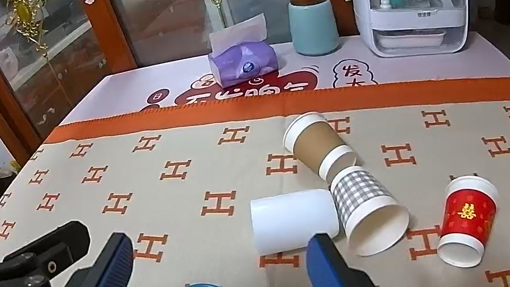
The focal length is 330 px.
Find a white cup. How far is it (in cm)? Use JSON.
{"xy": [285, 222], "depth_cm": 32.6}
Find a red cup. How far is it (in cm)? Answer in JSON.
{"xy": [470, 195], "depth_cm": 25.5}
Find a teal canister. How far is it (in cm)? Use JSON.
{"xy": [311, 13], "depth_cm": 63.5}
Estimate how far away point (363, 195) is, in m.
0.303
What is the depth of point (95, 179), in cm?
56.6
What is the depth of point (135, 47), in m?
0.940
